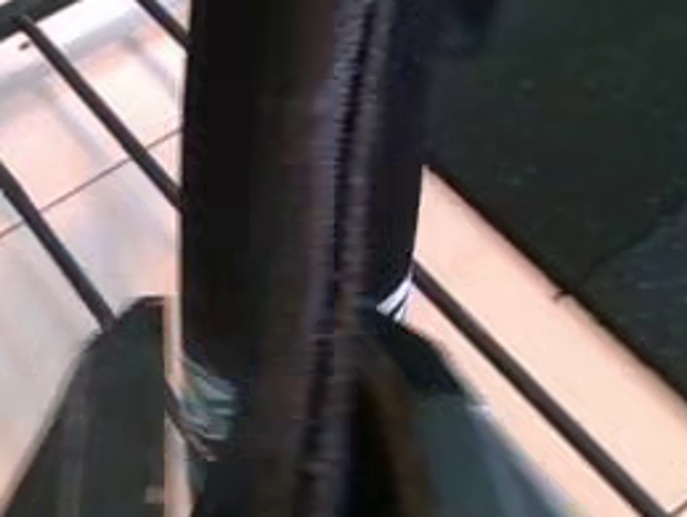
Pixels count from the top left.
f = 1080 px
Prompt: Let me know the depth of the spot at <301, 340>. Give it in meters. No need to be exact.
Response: The depth of the spot at <301, 340> is 0.07 m.

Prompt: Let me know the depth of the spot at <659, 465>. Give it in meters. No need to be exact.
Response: From where the picture was taken, the spot at <659, 465> is about 0.85 m away.

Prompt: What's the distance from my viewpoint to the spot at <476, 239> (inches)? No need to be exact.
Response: The spot at <476, 239> sits 37 in from the camera.

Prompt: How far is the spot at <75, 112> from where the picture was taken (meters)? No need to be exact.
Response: The distance from the camera to the spot at <75, 112> is 0.99 m.

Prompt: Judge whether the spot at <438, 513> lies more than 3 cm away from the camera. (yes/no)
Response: yes

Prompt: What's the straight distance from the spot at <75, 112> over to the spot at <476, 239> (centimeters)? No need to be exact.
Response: The distance from the spot at <75, 112> to the spot at <476, 239> is 39 cm.

